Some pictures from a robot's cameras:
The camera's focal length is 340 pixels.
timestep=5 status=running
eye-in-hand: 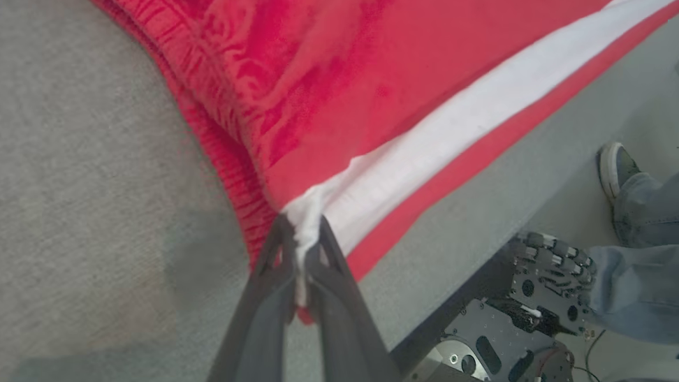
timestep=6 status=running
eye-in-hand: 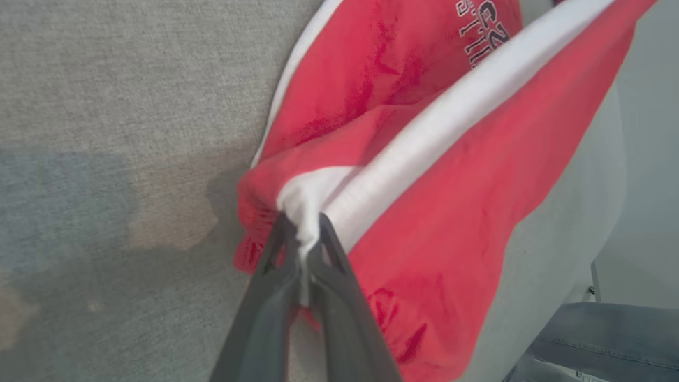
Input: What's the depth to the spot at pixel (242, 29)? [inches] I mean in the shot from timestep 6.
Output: 6
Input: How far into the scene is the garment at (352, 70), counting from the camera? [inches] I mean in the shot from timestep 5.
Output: 7
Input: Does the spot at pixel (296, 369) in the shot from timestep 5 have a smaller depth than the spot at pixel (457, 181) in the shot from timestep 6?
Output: No
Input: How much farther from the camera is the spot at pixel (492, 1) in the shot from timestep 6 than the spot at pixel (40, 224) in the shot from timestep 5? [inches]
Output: 5
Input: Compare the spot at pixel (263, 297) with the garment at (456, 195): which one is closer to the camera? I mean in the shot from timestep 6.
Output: spot at pixel (263, 297)
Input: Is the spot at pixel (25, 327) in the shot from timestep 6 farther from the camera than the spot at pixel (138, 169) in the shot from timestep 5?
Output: No
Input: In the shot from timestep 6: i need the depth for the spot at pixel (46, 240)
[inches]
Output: 4
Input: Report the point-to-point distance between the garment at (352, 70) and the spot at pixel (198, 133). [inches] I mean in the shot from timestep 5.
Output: 3
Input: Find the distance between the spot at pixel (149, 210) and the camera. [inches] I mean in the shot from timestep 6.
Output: 5
